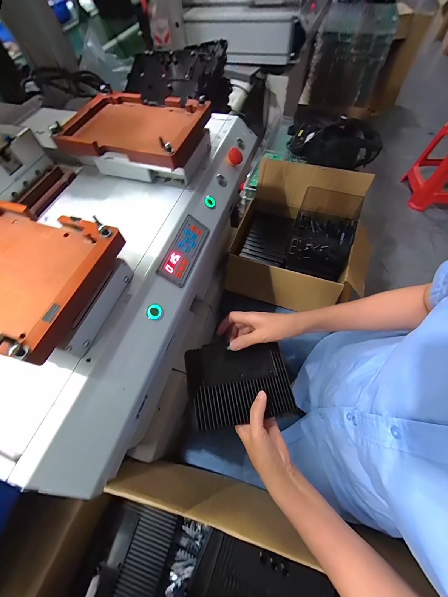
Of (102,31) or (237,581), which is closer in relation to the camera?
(237,581)

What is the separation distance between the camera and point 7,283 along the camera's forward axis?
0.259 meters

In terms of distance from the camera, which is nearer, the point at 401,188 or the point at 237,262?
the point at 237,262

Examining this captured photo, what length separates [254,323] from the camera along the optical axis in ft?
1.395

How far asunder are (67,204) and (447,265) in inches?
23.53

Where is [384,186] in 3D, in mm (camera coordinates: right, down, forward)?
(1010, -708, 1447)

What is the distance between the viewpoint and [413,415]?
0.214 metres

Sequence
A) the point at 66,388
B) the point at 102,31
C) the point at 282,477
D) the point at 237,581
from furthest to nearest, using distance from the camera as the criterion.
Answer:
the point at 102,31 > the point at 237,581 > the point at 282,477 > the point at 66,388

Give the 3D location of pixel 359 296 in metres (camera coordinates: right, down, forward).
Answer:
(0.343, -0.006, 0.588)

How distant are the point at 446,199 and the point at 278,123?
3.657 feet

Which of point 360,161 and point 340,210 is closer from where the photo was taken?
point 340,210

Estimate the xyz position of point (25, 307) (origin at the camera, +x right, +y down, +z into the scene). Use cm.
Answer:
(-20.3, 0.9, 24.3)

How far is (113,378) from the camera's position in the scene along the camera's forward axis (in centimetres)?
28.0

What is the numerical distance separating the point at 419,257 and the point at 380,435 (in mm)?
1533

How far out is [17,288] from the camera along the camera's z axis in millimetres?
255

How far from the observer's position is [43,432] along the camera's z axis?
234 mm

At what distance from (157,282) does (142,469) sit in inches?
16.34

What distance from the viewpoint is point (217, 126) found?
1.606ft

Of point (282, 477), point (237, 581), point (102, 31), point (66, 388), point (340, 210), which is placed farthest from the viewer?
point (102, 31)

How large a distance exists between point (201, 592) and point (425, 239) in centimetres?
177.8

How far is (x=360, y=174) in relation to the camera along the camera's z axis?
57.2 centimetres

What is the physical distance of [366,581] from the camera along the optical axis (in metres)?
0.286

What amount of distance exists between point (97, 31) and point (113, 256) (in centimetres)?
204.9
